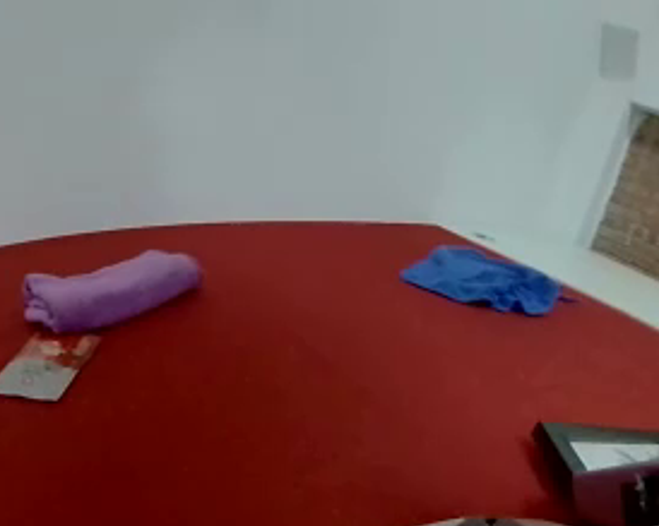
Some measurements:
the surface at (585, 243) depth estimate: 1379 millimeters
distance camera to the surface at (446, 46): 724 millimeters
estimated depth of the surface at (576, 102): 1142 millimeters
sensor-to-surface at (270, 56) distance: 553 millimeters
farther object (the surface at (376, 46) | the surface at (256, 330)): the surface at (376, 46)
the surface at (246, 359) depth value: 284 millimeters
